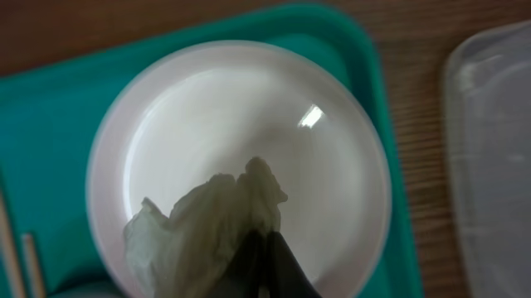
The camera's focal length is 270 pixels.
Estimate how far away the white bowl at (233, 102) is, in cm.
15.9
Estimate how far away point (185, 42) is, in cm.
16.5
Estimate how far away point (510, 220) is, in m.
0.150
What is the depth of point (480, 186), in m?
0.153
